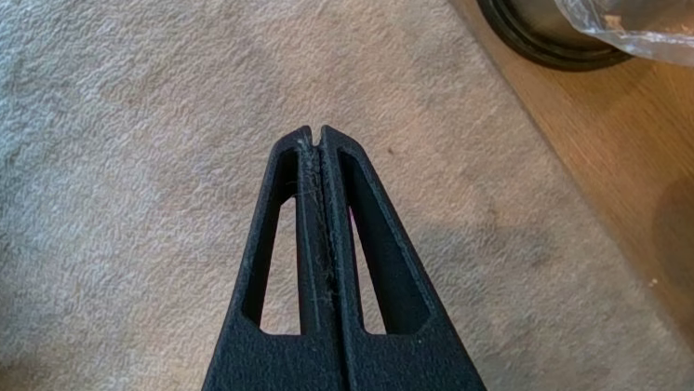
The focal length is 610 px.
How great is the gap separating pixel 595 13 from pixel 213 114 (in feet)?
1.219

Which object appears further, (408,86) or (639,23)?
(408,86)

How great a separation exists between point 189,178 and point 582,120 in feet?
1.408

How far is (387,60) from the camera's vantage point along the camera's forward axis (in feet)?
2.175

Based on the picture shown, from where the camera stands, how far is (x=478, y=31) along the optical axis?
679 millimetres

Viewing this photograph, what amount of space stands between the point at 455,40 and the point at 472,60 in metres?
0.028

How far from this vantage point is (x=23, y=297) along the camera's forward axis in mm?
604

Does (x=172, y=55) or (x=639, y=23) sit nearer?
(x=639, y=23)

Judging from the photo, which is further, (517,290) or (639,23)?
(517,290)

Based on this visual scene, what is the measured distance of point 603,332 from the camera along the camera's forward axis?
0.696 m

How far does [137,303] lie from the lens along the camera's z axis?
24.47 inches

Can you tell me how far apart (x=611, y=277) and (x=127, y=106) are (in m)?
0.549

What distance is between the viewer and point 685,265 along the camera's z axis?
713mm

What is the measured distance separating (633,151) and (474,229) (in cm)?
19.6

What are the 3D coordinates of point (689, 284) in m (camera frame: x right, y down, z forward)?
(0.366, 0.096, 0.713)

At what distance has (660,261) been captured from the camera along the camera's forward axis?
2.324 feet

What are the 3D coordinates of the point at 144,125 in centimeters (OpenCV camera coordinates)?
(-21.5, -7.4, 62.4)

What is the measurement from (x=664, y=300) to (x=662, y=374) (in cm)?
7.9

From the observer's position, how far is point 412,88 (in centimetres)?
66.7

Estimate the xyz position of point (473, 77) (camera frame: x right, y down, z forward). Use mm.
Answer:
(134, -126, 677)

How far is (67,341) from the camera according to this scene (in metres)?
0.611
